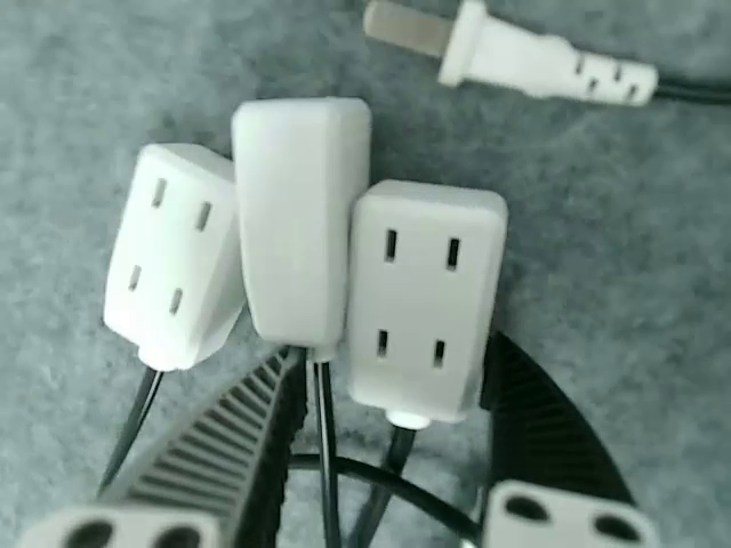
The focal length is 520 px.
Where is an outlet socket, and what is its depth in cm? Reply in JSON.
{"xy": [425, 275], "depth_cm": 11.7}
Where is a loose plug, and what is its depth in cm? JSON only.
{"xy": [514, 58], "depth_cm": 12.1}
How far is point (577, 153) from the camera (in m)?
0.130
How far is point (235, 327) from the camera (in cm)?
16.6
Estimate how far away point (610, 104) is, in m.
0.126
